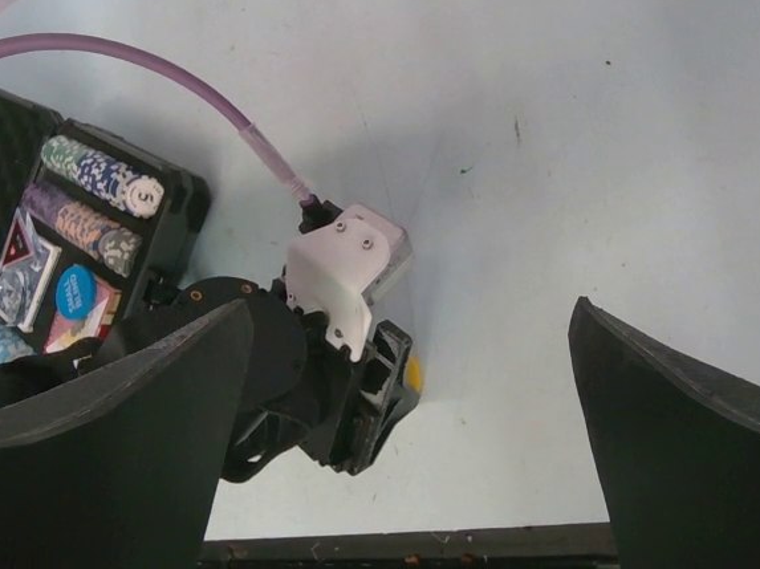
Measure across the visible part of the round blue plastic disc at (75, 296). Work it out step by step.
Physical span ≈ 5.0 cm
Endpoints: (75, 265), (75, 320)
Span in the image = 320 - 265 = 55 px
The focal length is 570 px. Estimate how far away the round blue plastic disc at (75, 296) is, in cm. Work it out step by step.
Distance = focal length · physical span / span in the image = 570 · 5.0 / 55 = 51.8 cm
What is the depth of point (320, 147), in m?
0.497
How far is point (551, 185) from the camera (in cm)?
39.8
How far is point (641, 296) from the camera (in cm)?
36.1
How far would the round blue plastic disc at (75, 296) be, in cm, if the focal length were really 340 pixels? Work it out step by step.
Distance = focal length · physical span / span in the image = 340 · 5.0 / 55 = 30.9 cm
